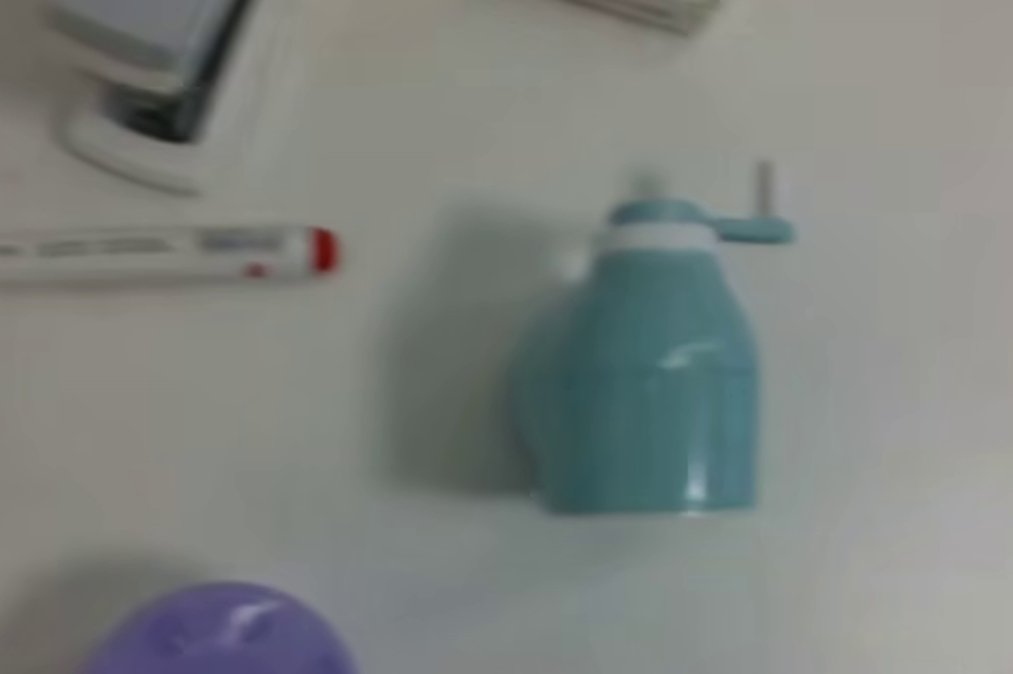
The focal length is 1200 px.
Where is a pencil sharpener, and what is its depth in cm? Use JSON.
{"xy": [651, 385], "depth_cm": 31.9}
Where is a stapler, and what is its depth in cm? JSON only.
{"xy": [168, 52], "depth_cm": 31.2}
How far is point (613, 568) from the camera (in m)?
0.393
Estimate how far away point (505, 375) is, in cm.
39.3
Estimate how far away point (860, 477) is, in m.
0.410
